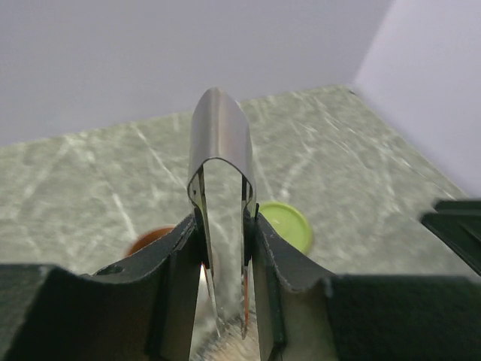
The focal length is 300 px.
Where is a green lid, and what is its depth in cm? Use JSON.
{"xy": [288, 221], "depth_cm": 48.1}
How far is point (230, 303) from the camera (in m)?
0.395
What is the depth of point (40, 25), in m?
0.411
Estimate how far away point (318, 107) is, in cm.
72.5
